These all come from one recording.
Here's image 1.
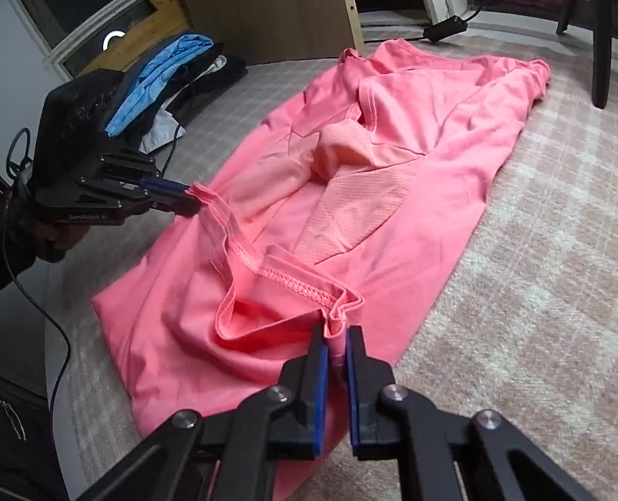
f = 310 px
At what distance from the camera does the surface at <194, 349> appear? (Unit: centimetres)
Maybe 15.4 cm.
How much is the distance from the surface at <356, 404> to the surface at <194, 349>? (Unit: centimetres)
That's roughly 11.0 cm.
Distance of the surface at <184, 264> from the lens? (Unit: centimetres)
19.4 cm or so.
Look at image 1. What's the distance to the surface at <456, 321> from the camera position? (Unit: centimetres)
About 12.3 cm from the camera.
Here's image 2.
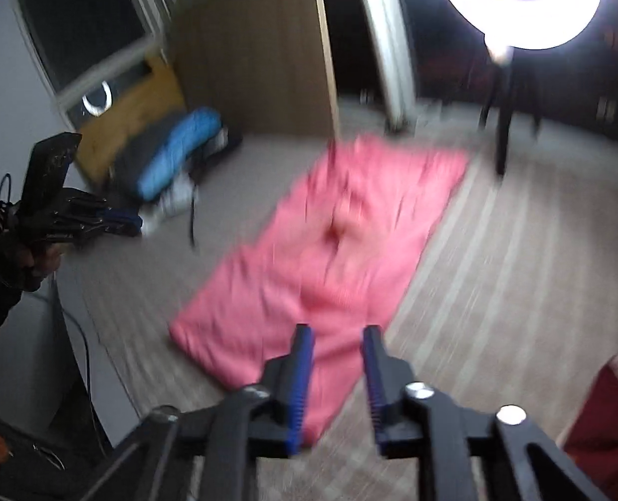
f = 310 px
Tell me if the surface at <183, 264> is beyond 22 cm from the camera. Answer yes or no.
yes
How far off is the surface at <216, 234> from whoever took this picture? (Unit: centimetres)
Somewhere near 45.0 cm.
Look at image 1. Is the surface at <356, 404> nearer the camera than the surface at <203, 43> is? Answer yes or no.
yes
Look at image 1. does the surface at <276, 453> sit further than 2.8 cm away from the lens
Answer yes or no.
yes
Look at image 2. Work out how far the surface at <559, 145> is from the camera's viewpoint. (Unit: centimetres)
It's 34.8 cm away.
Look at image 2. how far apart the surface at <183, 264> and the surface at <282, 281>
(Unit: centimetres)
Straight line: 17.8 cm.
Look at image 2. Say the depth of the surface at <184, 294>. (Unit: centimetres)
That's 38.7 cm.
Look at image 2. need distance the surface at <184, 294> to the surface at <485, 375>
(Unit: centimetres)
Just about 36.3 cm.
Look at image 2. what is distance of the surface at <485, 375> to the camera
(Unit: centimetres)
Somewhere near 20.4 cm.
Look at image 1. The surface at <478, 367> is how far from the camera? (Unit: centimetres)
10.7 cm.
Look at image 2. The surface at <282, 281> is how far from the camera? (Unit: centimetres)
The camera is 34.6 cm from the surface at <282, 281>.
